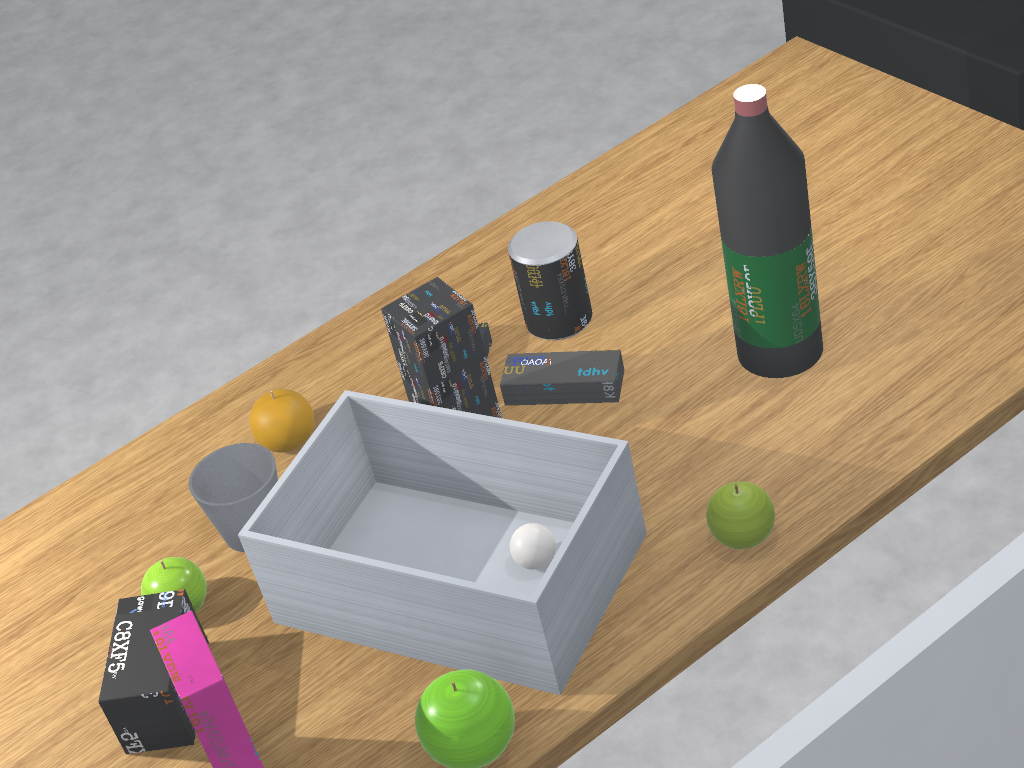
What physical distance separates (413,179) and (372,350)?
1543mm

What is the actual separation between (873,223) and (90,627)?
3.078 feet

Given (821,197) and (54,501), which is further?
(821,197)

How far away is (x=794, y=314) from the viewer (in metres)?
1.75

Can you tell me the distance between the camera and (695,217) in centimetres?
203.8

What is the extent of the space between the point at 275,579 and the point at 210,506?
124 millimetres

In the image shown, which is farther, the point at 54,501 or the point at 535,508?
the point at 54,501

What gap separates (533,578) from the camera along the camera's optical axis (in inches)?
65.12

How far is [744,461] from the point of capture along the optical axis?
1.72 m

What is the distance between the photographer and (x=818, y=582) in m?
2.49

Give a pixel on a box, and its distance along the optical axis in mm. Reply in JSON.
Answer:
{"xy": [205, 694], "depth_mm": 1409}

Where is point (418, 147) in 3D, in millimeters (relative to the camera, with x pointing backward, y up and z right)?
(-3549, 471, -186)

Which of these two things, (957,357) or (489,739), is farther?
(957,357)

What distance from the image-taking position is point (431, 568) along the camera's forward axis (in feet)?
5.54

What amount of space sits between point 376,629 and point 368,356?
43.4 centimetres

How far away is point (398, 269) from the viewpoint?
3.25 m

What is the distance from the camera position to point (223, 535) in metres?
1.75

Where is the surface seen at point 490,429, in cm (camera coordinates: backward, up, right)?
(-166.0, -4.2, -2.0)
